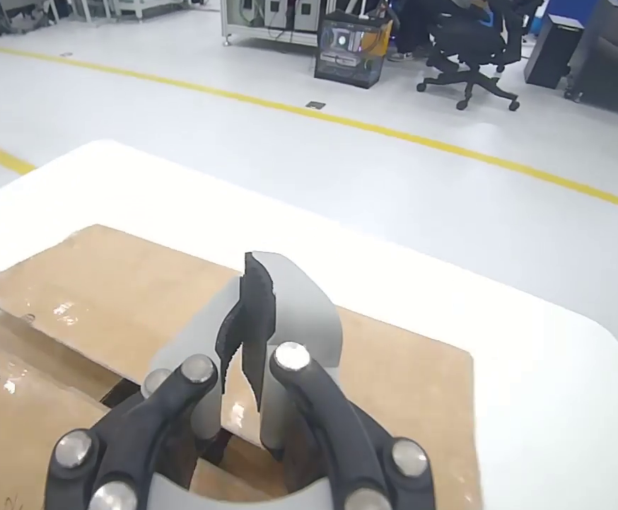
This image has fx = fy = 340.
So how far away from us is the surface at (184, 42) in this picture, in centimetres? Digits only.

328.6

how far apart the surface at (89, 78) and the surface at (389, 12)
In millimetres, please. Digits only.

2455

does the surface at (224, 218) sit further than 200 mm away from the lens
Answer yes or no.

Yes

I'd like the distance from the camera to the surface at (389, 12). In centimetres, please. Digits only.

282.9

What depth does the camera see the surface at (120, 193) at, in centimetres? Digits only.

57.7

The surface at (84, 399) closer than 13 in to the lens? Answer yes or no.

Yes

